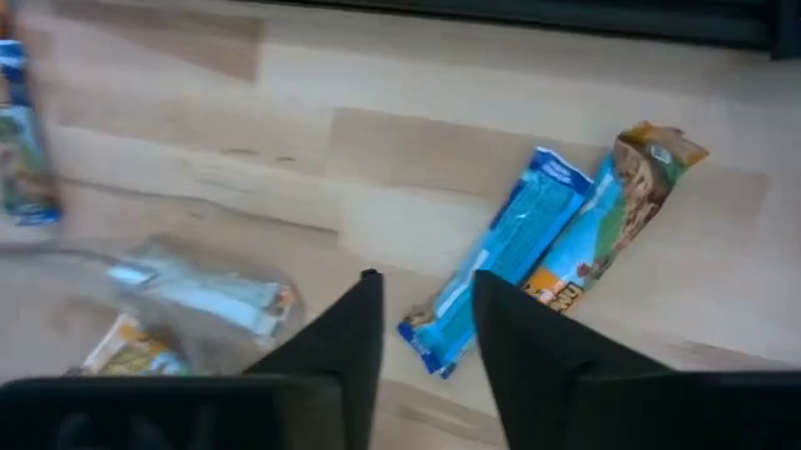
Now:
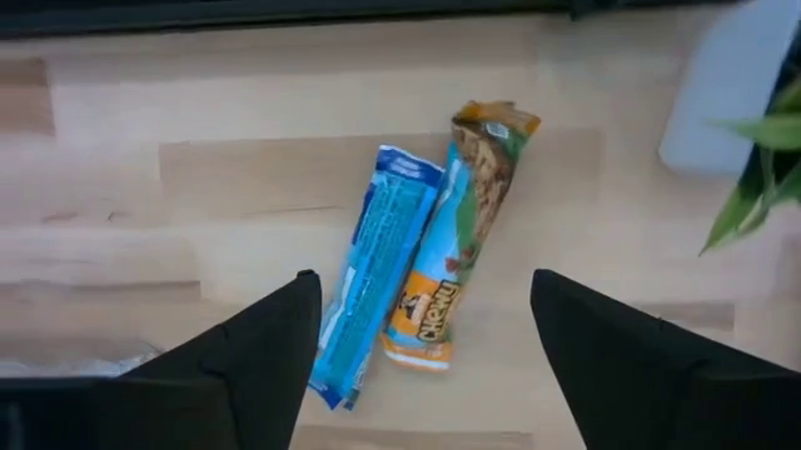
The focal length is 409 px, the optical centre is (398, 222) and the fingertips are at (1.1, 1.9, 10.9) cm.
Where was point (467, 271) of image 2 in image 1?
[594, 279]
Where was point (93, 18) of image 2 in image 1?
out of view
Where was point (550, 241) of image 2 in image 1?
[682, 270]
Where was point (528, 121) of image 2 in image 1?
[693, 152]
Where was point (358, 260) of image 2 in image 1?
[493, 245]
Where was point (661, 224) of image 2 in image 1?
out of view
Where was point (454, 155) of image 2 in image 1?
[608, 170]
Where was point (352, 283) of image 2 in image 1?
[482, 263]
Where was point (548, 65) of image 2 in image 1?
[724, 99]
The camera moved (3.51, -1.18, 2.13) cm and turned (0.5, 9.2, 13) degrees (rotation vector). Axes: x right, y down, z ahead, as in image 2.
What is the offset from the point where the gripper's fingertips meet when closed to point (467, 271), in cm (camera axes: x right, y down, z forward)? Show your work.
Match in image 1: (594, 279)
Lens distortion: small
Without the rotation = (594, 279) rotated by (-0.5, -9.2, -13) degrees = (527, 243)
Shift in x = 527 − 467 = 60 px
Pixels from centre = 527 − 398 = 129 px
Depth = (focal length × move right − pixels from centre × move ahead) ÷ shift = (409 × 3.51 − 129 × 2.13) ÷ 60 = (1435.59 − 274.77) ÷ 60 = 1160.82 ÷ 60 = 19.3 cm
Right of the camera = (x − centre x) × depth ÷ focal length = (467 − 398) × 19.3 ÷ 409 = 3.3 cm
Down from the camera = (y − centre y) × depth ÷ focal length = (271 − 222) × 19.3 ÷ 409 = 2.3 cm
From the fingertips = (right, down, depth) − fingertips = (3.3, 2.3, 19.3) − (1.1, 1.9, 10.9) = (2.2, 0.4, 8.4) cm
Is that point where the fingertips would close? no
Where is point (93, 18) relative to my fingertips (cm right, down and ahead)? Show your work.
Match in image 1: out of view, so can't triangulate
Depth by eye ≈ 19.0 cm
Right of the camera ≈ -14.4 cm
Down from the camera ≈ -9.6 cm
From the fingertips = (right, down, depth) − fingertips = (-14.4, -9.6, 19.0) − (1.1, 1.9, 10.9) = (-15.5, -11.5, 8.1) cm
Is that point where the fingertips would close? no
